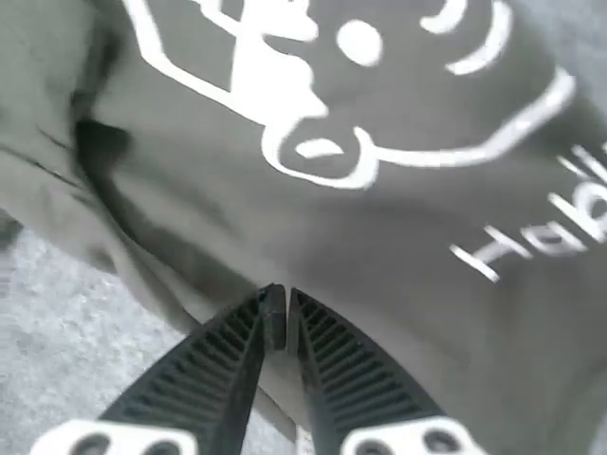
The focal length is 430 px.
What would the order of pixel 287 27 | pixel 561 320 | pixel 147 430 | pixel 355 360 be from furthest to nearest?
pixel 561 320 → pixel 287 27 → pixel 355 360 → pixel 147 430

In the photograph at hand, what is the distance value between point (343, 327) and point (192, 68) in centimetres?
8.8

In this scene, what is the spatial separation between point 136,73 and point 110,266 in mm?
62

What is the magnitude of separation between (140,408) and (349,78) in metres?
0.102

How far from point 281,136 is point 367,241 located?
43mm

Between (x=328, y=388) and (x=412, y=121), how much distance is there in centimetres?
8.4

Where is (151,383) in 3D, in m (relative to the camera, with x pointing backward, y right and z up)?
(-0.087, -0.033, -0.032)

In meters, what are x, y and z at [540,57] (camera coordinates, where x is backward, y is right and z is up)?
(-0.127, 0.067, 0.050)

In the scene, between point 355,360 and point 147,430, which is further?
point 355,360

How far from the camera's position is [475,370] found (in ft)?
0.502

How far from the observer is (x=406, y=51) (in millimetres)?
126

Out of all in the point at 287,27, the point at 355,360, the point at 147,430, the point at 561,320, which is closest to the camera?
the point at 147,430

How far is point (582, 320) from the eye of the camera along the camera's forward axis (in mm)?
149

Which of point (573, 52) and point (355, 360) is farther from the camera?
point (573, 52)

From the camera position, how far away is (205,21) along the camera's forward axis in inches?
4.92

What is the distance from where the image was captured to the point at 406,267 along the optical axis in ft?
0.466

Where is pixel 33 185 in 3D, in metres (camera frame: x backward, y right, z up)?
(-0.127, -0.083, 0.013)

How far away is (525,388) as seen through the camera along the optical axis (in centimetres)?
15.4

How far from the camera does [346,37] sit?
125 millimetres

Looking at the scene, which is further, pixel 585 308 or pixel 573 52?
pixel 585 308

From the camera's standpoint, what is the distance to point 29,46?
0.392ft

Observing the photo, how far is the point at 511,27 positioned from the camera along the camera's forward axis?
4.88 inches

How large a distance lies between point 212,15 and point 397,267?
0.096 m
